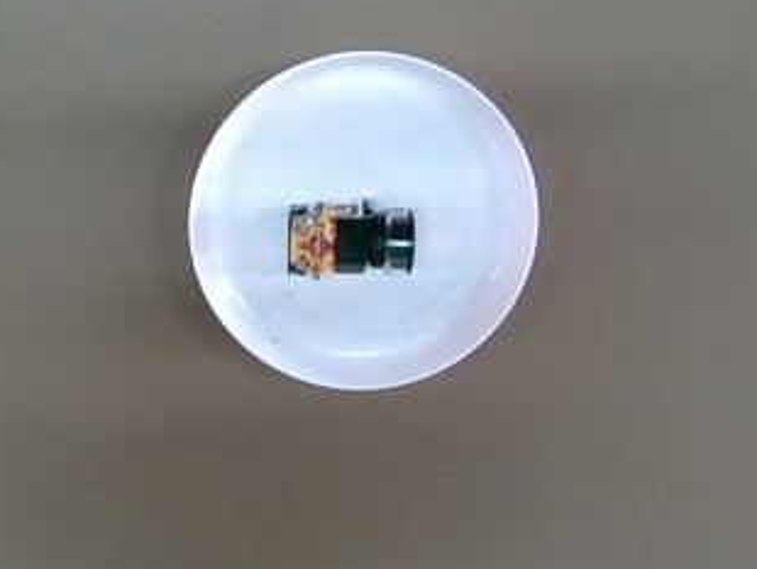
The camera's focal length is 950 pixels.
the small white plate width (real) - 184 mm
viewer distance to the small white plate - 501 mm
